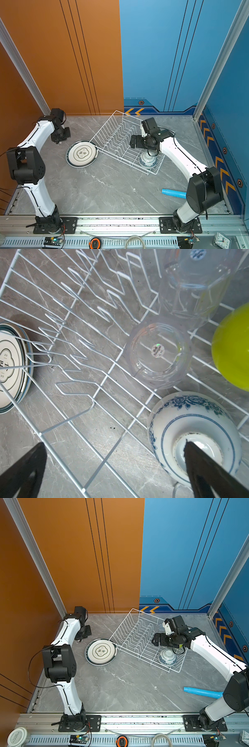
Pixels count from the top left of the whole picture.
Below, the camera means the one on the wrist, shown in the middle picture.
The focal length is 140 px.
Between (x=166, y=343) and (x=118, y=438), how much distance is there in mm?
201

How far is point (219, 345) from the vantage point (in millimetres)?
189

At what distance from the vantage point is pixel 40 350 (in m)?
0.327

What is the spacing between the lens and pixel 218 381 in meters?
0.227

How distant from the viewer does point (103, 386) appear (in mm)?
281

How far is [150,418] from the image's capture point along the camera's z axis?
0.719ft

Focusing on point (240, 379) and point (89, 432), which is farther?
point (89, 432)

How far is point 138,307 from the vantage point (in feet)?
0.870

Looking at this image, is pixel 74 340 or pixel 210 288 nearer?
pixel 210 288

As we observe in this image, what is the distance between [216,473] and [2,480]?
0.100 metres

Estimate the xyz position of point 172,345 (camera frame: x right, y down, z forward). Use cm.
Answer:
(4.5, -2.5, 13.7)

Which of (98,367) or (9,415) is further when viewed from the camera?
(9,415)

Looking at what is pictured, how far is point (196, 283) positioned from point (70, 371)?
0.266m

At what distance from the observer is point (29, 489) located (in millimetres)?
77

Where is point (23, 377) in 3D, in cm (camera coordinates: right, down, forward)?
(-21.6, 0.9, 28.4)

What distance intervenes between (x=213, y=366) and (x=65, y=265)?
1.229 ft

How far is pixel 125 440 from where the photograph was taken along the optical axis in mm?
266
